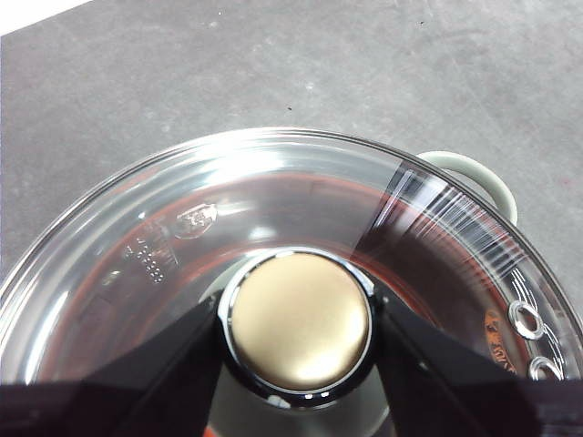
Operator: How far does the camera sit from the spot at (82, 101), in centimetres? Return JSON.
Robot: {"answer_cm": 42.4}
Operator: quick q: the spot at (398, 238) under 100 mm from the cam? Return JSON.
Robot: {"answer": false}
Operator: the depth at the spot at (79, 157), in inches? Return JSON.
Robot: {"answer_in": 15.2}
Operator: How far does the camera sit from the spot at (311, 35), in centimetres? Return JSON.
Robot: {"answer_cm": 49.5}
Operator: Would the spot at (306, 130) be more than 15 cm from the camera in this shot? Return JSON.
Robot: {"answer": true}
